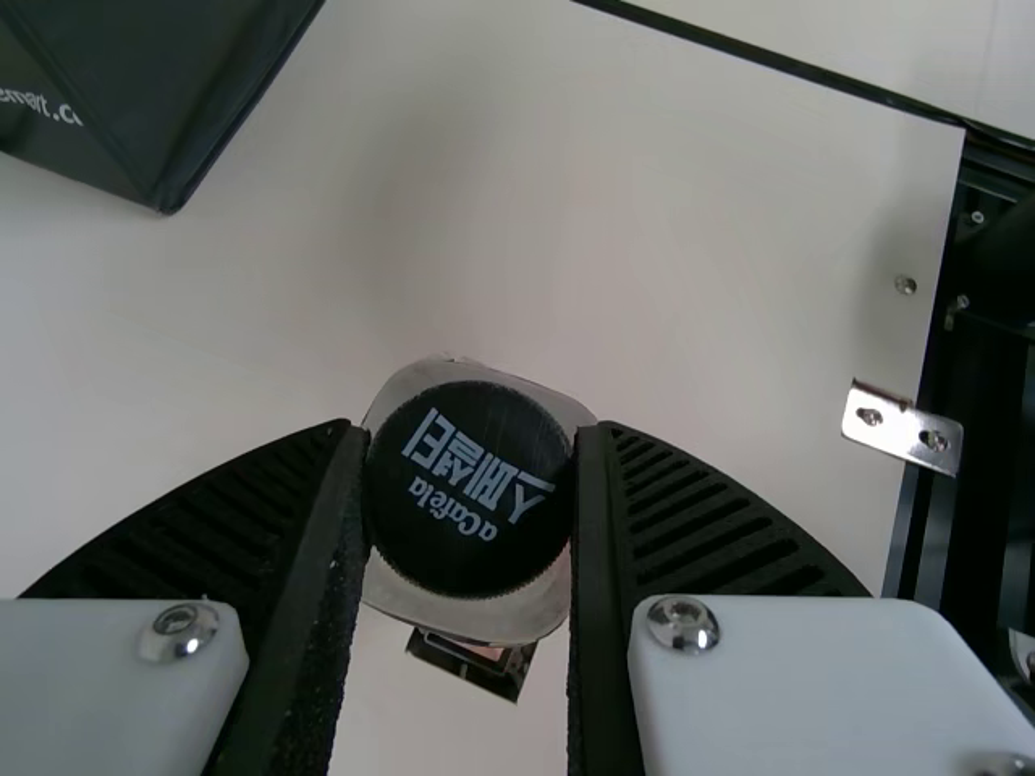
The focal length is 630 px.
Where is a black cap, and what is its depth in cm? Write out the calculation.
Position in the image: (469, 476)
Opposite edges: (468, 382), (468, 597)
Apparent size = 597 − 382 = 215 px
Physical size ≈ 3.9 cm
Depth = focal length × physical size ÷ apparent size = 630 × 3.9 ÷ 215 = 11.4 cm
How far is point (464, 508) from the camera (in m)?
0.11
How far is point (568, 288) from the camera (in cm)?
38.2
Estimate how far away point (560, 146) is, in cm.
41.7
